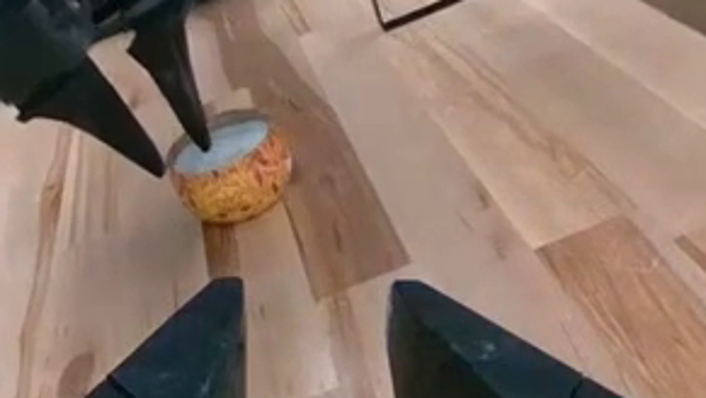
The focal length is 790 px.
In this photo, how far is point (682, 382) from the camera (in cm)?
25.8

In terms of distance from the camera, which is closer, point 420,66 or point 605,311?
point 605,311

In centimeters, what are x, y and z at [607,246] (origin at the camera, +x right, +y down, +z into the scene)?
(9.6, 1.8, 31.4)

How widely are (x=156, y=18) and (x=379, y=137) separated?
0.138 m

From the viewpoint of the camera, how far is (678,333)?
0.273 metres

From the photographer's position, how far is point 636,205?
1.074 feet

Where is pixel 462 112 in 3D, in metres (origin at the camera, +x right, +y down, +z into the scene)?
(0.056, -0.045, 0.420)

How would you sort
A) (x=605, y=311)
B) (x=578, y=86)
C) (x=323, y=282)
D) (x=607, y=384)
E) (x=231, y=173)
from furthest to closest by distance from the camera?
1. (x=578, y=86)
2. (x=231, y=173)
3. (x=323, y=282)
4. (x=605, y=311)
5. (x=607, y=384)

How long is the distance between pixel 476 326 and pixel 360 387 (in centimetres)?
20.8

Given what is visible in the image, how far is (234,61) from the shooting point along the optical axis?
56.8 cm

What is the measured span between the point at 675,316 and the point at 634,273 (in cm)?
2.5

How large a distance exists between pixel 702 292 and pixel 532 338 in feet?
0.192

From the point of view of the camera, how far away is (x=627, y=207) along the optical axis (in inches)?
12.91

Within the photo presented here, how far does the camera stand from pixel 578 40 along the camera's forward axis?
0.444 meters

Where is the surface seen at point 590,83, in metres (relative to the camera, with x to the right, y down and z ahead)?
(0.117, -0.058, 0.408)

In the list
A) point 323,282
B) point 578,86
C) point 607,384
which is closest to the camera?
point 607,384

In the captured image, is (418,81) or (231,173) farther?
(418,81)

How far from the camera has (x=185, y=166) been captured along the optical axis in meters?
0.392

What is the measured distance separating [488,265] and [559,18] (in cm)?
20.8

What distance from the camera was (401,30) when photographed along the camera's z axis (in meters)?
0.525

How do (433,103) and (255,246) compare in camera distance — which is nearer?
(255,246)

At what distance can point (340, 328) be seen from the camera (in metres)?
0.318

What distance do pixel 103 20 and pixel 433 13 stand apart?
253 millimetres
